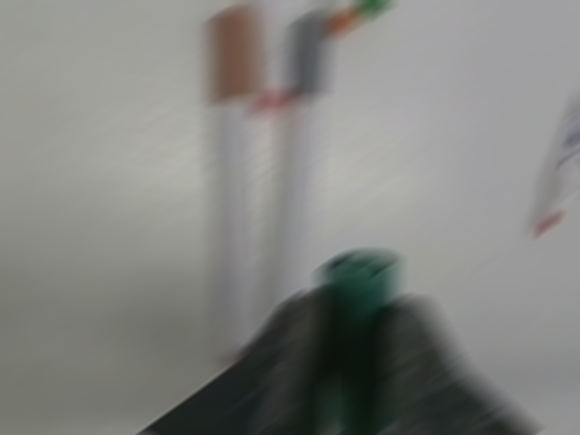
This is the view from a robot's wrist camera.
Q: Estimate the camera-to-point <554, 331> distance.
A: It's about 36.7 centimeters away.
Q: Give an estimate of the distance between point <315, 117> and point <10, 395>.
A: I get 13.6 centimeters.
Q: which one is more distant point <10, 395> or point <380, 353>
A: Looks like point <10, 395>.
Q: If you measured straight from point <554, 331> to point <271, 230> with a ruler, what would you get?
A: Around 14.0 centimeters.
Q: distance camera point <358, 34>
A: Maybe 32.5 centimeters.
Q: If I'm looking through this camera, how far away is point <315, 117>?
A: Its depth is about 31.3 centimeters.
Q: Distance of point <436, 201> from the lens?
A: Around 34.1 centimeters.
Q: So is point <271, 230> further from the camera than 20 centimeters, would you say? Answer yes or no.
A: yes
